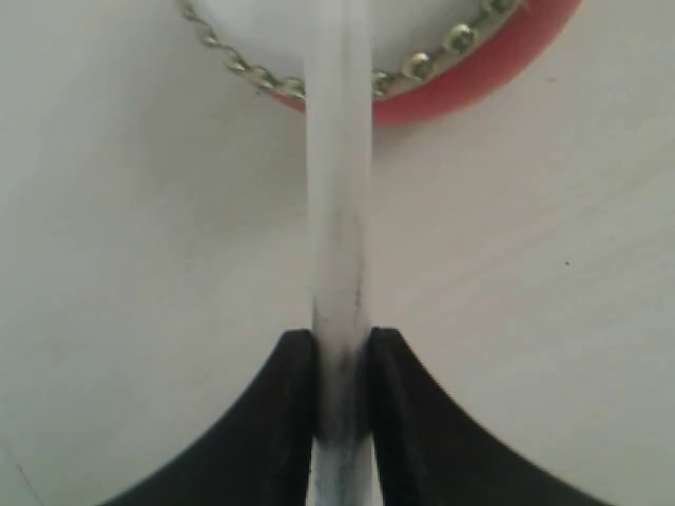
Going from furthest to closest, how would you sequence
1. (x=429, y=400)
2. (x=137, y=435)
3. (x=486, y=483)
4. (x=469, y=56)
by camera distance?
(x=137, y=435), (x=469, y=56), (x=429, y=400), (x=486, y=483)

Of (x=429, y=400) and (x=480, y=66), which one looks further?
(x=480, y=66)

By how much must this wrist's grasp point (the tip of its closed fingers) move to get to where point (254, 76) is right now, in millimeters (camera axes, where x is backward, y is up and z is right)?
(-37, 78, -26)

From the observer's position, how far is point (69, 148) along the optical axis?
331mm

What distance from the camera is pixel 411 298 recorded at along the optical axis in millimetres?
260

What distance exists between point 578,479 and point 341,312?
207mm

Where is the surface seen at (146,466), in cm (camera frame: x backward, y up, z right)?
(-36.3, -16.4, -13.1)

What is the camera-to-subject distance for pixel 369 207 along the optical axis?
0.830ft

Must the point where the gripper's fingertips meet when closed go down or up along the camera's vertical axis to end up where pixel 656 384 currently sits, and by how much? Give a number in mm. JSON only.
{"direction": "down", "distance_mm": 34}

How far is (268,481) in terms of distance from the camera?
0.063 meters

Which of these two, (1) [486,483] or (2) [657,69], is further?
(2) [657,69]

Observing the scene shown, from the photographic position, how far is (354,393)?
103 millimetres

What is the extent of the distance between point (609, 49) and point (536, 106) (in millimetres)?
33

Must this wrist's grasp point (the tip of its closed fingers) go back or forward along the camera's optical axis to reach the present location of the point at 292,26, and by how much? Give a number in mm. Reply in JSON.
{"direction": "forward", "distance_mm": 23}

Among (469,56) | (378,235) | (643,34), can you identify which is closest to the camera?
(469,56)

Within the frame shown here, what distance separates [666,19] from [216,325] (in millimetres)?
266

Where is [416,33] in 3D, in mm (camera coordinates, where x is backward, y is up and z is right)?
(-132, 50, 20)

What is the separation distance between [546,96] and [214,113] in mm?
168

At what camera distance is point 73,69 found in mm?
317

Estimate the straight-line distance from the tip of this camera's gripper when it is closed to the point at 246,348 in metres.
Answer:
0.199

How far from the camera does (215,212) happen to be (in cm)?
29.6

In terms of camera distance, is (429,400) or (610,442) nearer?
(429,400)

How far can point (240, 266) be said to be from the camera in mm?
297

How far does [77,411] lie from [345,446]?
13.66 inches

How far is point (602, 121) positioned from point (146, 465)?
351mm

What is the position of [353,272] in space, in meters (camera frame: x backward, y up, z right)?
(-0.104, -0.009, 0.004)

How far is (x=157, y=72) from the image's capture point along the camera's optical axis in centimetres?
29.4
